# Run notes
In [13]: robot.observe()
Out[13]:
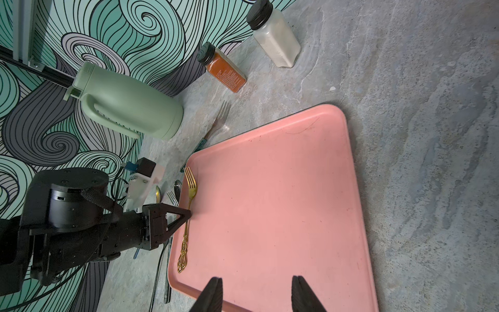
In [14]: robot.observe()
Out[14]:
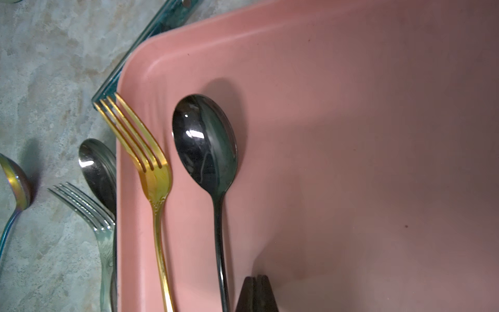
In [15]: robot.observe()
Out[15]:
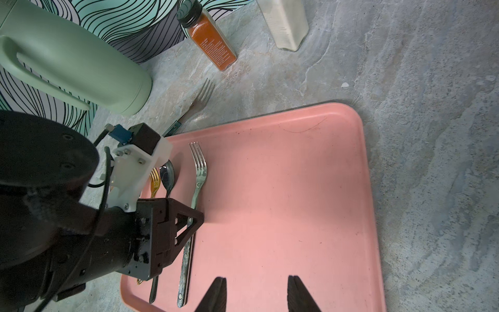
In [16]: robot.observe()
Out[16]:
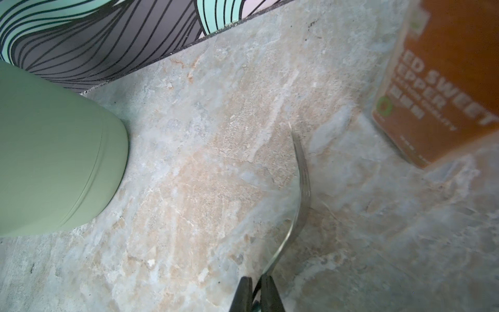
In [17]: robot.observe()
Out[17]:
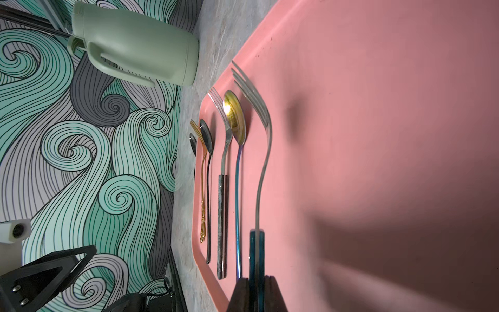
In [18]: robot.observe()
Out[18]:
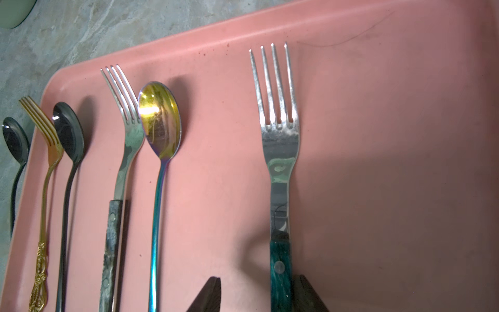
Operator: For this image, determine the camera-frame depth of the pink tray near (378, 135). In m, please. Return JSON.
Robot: {"answer_m": 0.095}
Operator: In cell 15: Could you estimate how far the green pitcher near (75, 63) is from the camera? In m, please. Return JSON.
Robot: {"answer_m": 0.350}
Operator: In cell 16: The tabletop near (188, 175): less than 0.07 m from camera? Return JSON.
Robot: {"answer": false}
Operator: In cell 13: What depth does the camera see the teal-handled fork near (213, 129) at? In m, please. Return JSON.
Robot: {"answer_m": 0.419}
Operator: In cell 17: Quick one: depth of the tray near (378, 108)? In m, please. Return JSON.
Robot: {"answer_m": 0.072}
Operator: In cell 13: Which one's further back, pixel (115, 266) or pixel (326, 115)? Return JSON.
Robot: {"answer": "pixel (115, 266)"}
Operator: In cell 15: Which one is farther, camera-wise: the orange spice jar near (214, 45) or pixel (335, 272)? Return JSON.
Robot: {"answer": "orange spice jar near (214, 45)"}
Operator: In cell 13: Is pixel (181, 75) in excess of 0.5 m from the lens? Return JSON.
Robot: {"answer": true}
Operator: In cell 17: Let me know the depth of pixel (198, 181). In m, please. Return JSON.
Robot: {"answer_m": 0.318}
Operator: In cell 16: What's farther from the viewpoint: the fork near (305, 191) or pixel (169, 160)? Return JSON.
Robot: {"answer": "pixel (169, 160)"}
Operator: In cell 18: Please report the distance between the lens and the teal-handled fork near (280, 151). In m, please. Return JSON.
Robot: {"answer_m": 0.108}
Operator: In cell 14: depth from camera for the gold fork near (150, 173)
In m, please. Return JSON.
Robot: {"answer_m": 0.115}
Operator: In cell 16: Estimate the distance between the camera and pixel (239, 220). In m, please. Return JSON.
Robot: {"answer_m": 0.120}
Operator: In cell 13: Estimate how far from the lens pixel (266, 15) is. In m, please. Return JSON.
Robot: {"answer_m": 0.267}
